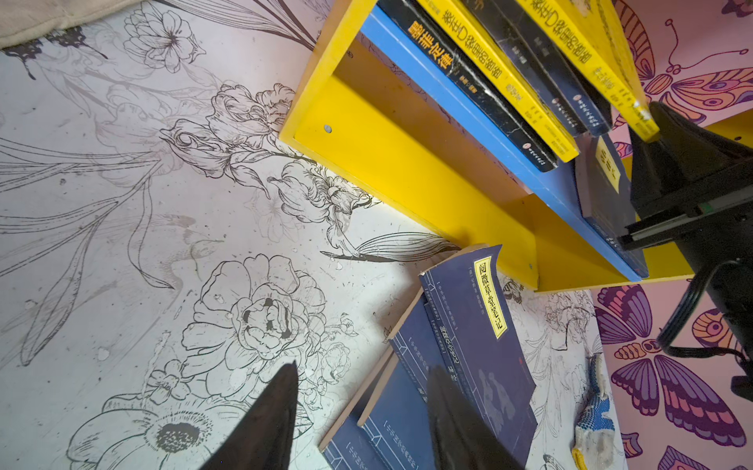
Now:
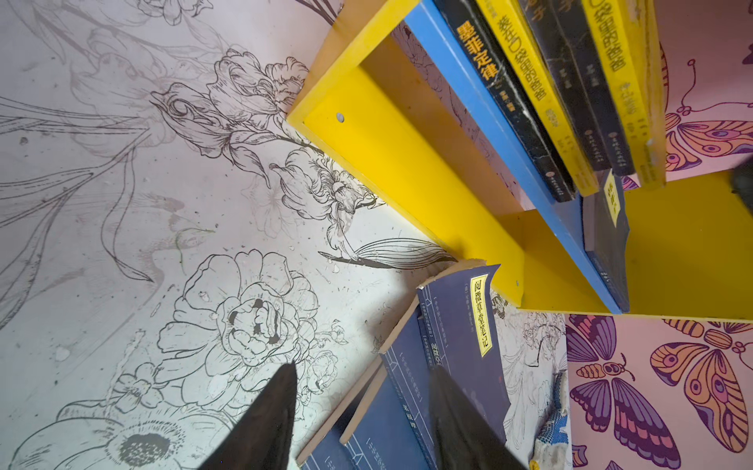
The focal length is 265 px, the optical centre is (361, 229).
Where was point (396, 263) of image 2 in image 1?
[398, 256]
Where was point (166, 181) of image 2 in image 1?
[178, 202]
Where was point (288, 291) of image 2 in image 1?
[295, 289]
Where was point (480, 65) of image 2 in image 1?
[436, 56]
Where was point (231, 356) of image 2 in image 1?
[248, 351]
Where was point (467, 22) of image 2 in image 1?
[415, 22]
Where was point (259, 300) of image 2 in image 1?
[269, 299]
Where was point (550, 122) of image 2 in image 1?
[513, 96]
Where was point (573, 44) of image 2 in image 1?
[515, 23]
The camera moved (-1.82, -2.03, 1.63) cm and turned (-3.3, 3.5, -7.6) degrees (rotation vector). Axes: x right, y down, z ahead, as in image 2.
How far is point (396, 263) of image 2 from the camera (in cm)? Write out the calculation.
Match in image 1: (398, 256)
Lens distortion: small
Without the rotation = (398, 256) rotated by (3.3, -3.5, 7.6) degrees = (379, 244)
Parallax in y = 244 - 263 = -19 px
Pixels from centre = 244 - 229 = 15 px
Depth = (focal length · move down - pixels from centre · move ahead) / parallax = (265 · (-2.03) - 15 · 1.63) / (-19) = (-537.95 - 24.45) / (-19) = -562.4 / (-19) = 29.6 cm
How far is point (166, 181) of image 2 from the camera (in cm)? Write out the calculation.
Match in image 1: (178, 202)
Lens distortion: small
Without the rotation = (178, 202) rotated by (3.3, -3.5, 7.6) degrees = (158, 158)
Parallax in y = 158 - 181 = -23 px
Pixels from centre = 158 - 229 = -71 px
Depth = (focal length · move down - pixels from centre · move ahead) / parallax = (265 · (-2.03) - (-71) · 1.63) / (-23) = (-537.95 - (-115.73)) / (-23) = -422.22 / (-23) = 18.4 cm
